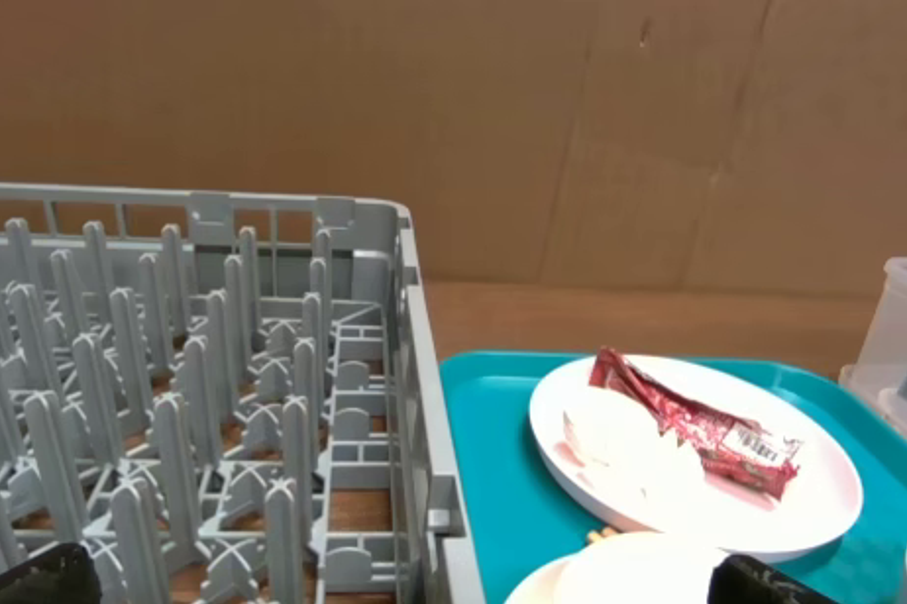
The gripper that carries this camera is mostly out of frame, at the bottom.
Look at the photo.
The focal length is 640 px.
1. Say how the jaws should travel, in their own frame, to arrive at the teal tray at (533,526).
right: 6.7 cm, down: 15.7 cm, forward: 19.1 cm
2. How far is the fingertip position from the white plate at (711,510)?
30.5 cm
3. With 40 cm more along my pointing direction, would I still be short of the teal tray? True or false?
false
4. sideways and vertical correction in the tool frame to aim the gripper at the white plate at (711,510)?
right: 16.6 cm, down: 15.6 cm
